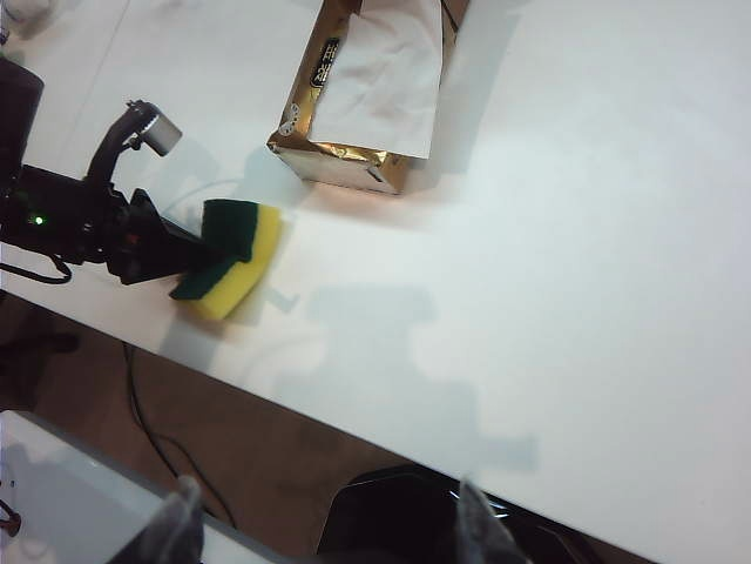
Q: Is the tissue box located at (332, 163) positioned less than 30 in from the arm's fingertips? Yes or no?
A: yes
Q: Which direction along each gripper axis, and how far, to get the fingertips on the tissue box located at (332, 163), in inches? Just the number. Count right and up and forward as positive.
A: -1.3, -1.9, 12.3
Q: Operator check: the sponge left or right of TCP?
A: left
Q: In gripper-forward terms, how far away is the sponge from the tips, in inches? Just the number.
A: 13.2
